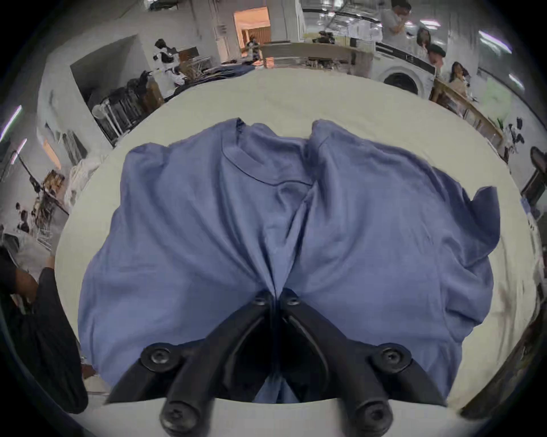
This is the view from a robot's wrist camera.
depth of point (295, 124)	0.207 m.
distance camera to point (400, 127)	0.211 m.
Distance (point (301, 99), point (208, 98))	0.256 m.
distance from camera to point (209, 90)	0.398 m.
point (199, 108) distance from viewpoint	0.297 m.
